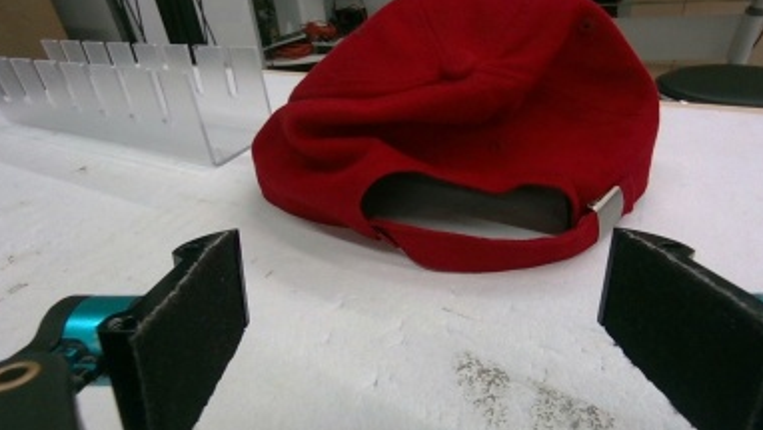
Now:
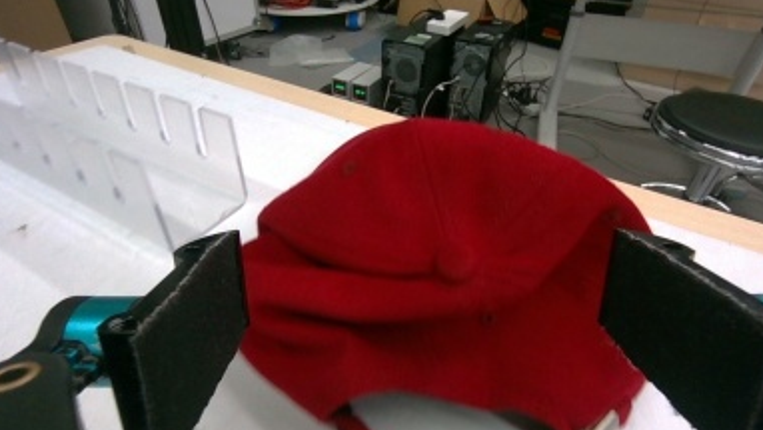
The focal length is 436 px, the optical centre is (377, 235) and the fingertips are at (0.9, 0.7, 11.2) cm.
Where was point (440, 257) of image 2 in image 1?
[443, 63]
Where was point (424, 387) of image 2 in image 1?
[444, 174]
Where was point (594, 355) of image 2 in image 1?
[593, 139]
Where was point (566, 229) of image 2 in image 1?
[548, 31]
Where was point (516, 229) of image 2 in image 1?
[506, 37]
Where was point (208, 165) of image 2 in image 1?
[239, 105]
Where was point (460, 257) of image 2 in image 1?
[460, 56]
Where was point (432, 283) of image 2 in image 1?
[440, 84]
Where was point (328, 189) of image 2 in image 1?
[346, 49]
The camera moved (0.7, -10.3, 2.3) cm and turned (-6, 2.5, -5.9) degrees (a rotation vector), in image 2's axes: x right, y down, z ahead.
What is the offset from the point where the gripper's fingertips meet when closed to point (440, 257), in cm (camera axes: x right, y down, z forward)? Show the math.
Same point in image 1: (443, 63)
Lens distortion: small
Corrected for the turn = (443, 63) rotated by (6, -2.5, 5.9) degrees = (447, 16)
Disparity in y = 16 − 257 = -241 px
Pixels from centre = 16 − 235 = -219 px
Depth = (focal length × move down − pixels from centre × move ahead) ÷ disparity = (436 × (-10.3) − (-219) × 2.3) ÷ (-241) = (-4490.8 − (-503.7)) ÷ (-241) = -3987.1 ÷ (-241) = 16.5 cm
Right of the camera = (x − centre x) × depth ÷ focal length = (440 − 377) × 16.5 ÷ 436 = 2.4 cm
Down from the camera = (y − centre y) × depth ÷ focal length = (257 − 235) × 16.5 ÷ 436 = 0.8 cm
From the fingertips = (right, down, depth) − fingertips = (2.4, 0.8, 16.5) − (0.9, 0.7, 11.2) = (1.5, 0.1, 5.3) cm
Would closing now pinch that exact spot? no
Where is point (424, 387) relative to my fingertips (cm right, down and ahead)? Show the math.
Same point in image 1: (444, 174)
Lens distortion: small
Corrected for the turn = (444, 174) rotated by (6, -2.5, 5.9) degrees = (434, 134)
Disparity in y = 134 − 387 = -253 px
Pixels from centre = 134 − 235 = -101 px
Depth = (focal length × move down − pixels from centre × move ahead) ÷ disparity = (436 × (-10.3) − (-101) × 2.3) ÷ (-253) = (-4490.8 − (-232.3)) ÷ (-253) = -4258.5 ÷ (-253) = 16.8 cm
Right of the camera = (x − centre x) × depth ÷ focal length = (424 − 377) × 16.8 ÷ 436 = 1.8 cm
Down from the camera = (y − centre y) × depth ÷ focal length = (387 − 235) × 16.8 ÷ 436 = 5.9 cm
From the fingertips = (right, down, depth) − fingertips = (1.8, 5.9, 16.8) − (0.9, 0.7, 11.2) = (0.9, 5.2, 5.6) cm
Would closing now pinch that exact spot? no
